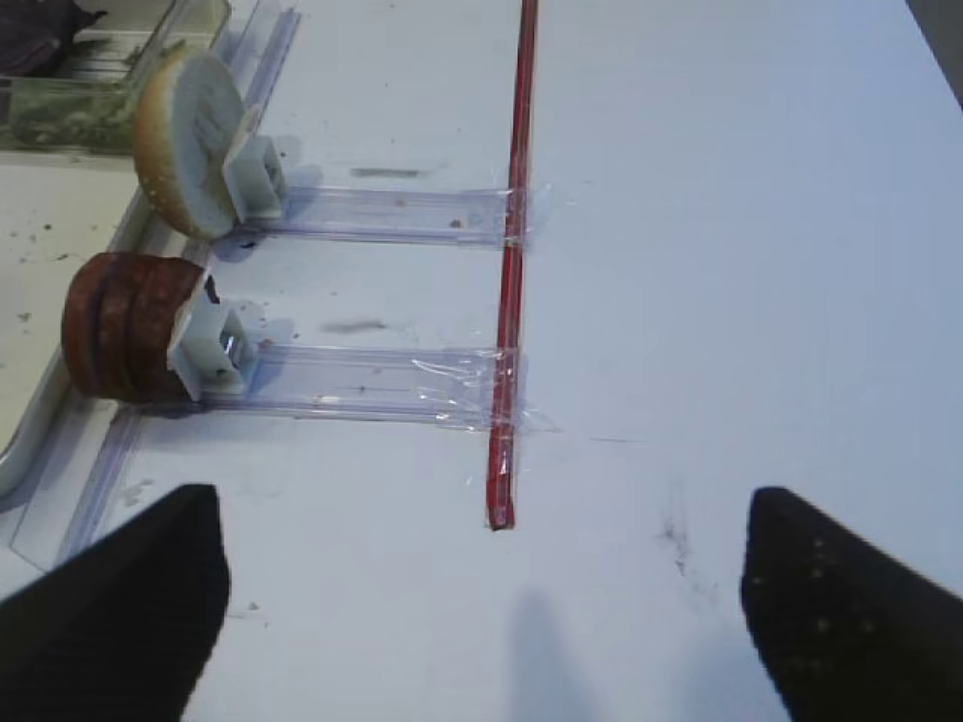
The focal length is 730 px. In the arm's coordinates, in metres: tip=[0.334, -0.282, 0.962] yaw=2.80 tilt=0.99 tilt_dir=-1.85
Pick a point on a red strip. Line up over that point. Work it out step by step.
Red strip: at (500, 503)
Spot straight below the gripper: (523, 711)
Gap right in the image ~ -0.008 m
Gap up in the image ~ 0.077 m
Image right, in the arm's axes = (cos(yaw), sin(yaw)) = (cos(2.80), sin(2.80)) = (-0.942, 0.335)
Image up, in the arm's axes = (-sin(yaw), cos(yaw)) = (-0.335, -0.942)
Move = gap right * image right + gap up * image up = -0.008 * (-0.942, 0.335) + 0.077 * (-0.335, -0.942) = (-0.018, -0.075) m
Goal = tip + move = (0.334, -0.282) + (-0.018, -0.075) = (0.316, -0.357) m
Distance to move = sqrt((-0.018)**2 + (-0.075)**2) = 0.077 m
Lined up before moving (within 0.02 m)? 0.077 >= 0.02, so no
